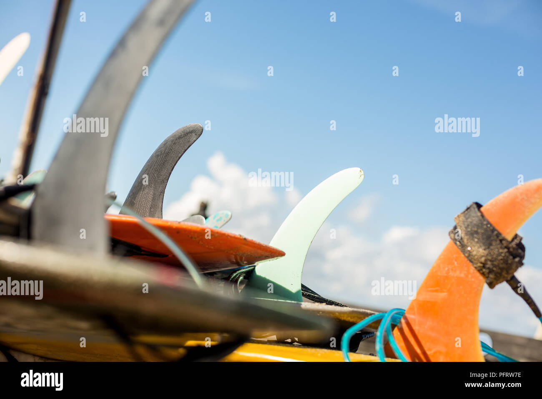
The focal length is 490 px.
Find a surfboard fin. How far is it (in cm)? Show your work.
Pixel: (300, 237)
Edges: (261, 297), (350, 167)
Apparent span = √((350 - 261)² + (297 - 167)²) = 158 px
Actual span ≈ 23.0 cm
Distance = focal length · actual span / apparent span = 490 · 23.0 / 158 = 71.3 cm
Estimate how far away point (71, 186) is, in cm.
37.5
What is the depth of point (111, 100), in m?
0.38
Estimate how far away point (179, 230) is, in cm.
51.6
